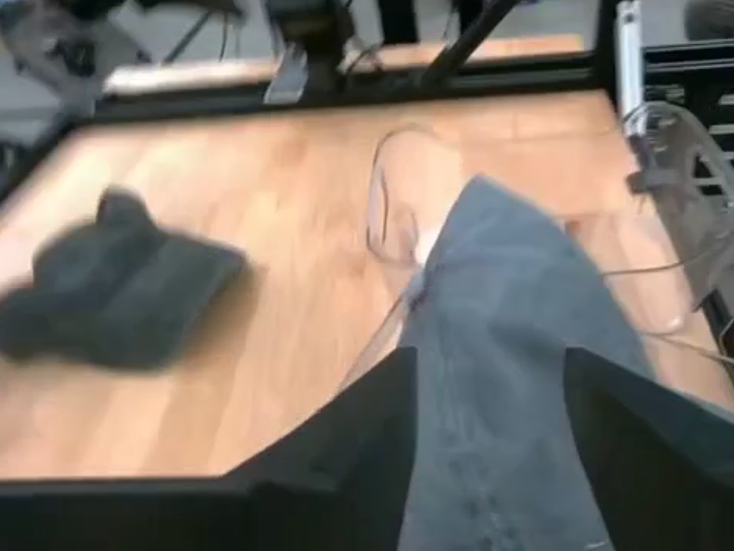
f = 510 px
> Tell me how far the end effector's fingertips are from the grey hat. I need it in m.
0.415
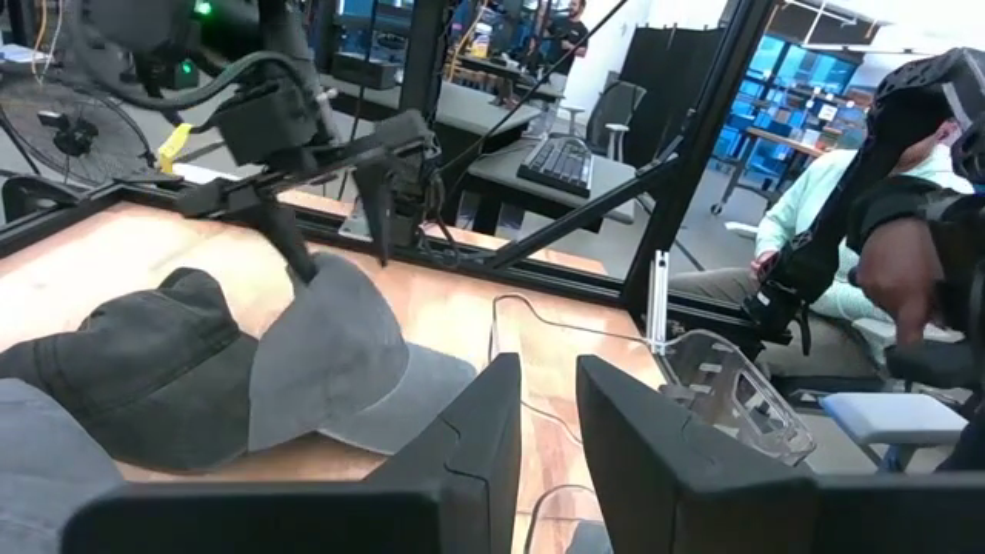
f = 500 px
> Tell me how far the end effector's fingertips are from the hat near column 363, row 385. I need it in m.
0.308
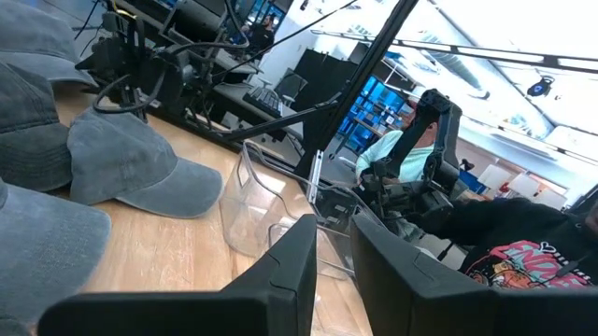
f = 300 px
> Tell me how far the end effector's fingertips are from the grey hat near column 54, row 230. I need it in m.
0.242
